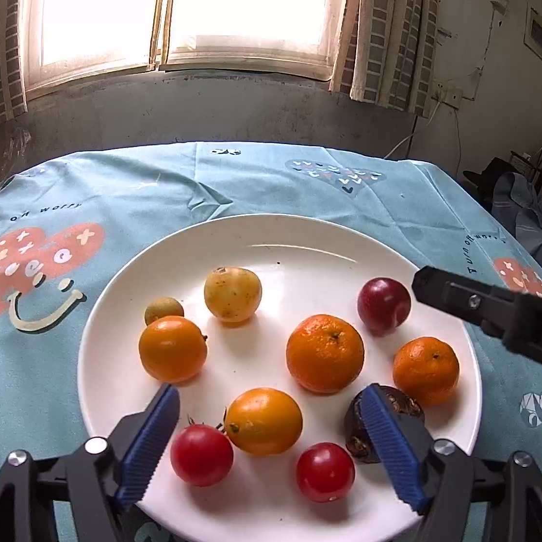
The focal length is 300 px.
- Assuming the lens faces north, is the dark wrinkled fruit seen at column 359, row 445 west or east of the smaller orange fruit seen at column 173, row 349?
- East
- If the picture were flipped upside down, would the large orange fruit seen at column 324, row 349 be below the dark wrinkled fruit seen at column 359, row 445?
- Yes
- Suppose the dark wrinkled fruit seen at column 359, row 445 gets flicked horizontally so it crosses the whole picture before leaving. Does it go right or left?
- Left
- If a crop mistakenly cut the red fruit seen at column 384, row 299 out of the photo, which half was removed, left or right?
- Right
- Moving a pointer leftward across the image, is the red fruit seen at column 384, row 299 reached after the smaller orange fruit seen at column 173, row 349?
- No
